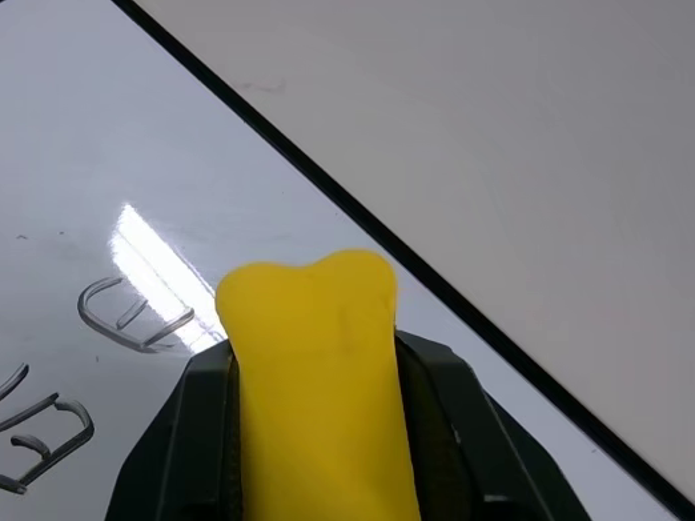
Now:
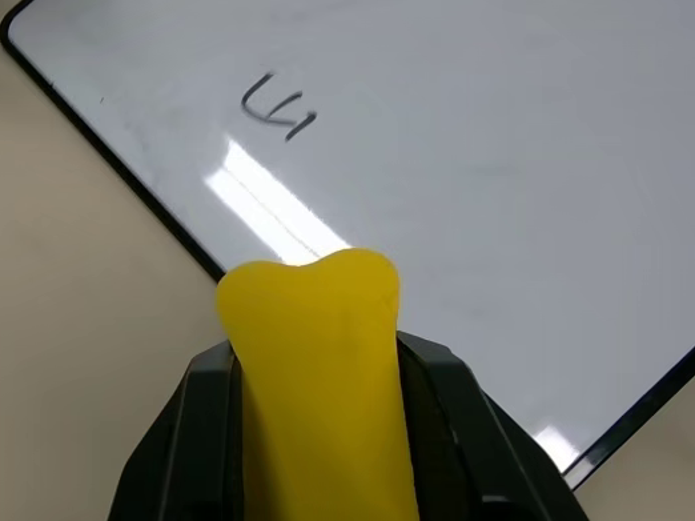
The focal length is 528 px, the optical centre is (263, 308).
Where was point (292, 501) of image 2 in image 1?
moved
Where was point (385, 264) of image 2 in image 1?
moved
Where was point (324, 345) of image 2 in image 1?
moved
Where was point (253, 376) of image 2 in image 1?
moved
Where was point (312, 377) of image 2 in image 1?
moved
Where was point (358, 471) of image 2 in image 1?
moved
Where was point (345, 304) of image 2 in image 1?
moved
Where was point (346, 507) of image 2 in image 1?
moved
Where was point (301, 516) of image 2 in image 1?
moved
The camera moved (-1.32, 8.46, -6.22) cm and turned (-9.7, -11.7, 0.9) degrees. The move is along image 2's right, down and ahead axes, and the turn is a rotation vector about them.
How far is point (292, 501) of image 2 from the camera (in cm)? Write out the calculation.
Same point in image 1: it moved, so can't triangulate
Estimated depth ≈ 7.8 cm
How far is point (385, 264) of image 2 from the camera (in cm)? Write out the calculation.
Same point in image 1: it moved, so can't triangulate
Estimated depth ≈ 9.4 cm
